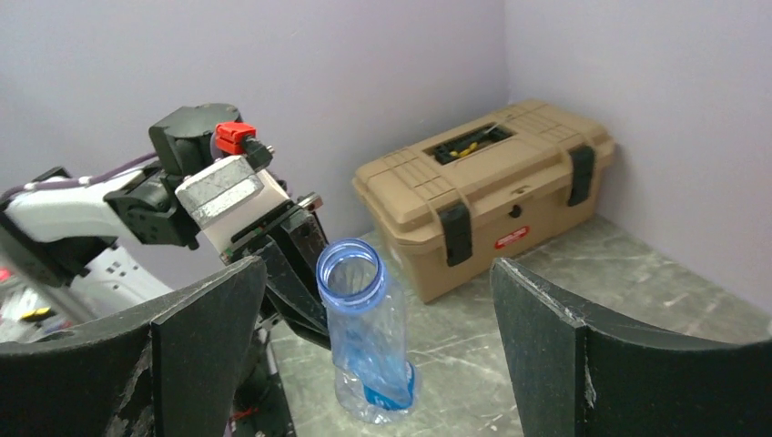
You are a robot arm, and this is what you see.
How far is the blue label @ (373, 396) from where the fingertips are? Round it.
13 cm
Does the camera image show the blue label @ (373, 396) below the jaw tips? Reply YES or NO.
YES
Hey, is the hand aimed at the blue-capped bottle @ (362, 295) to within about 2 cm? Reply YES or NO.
NO
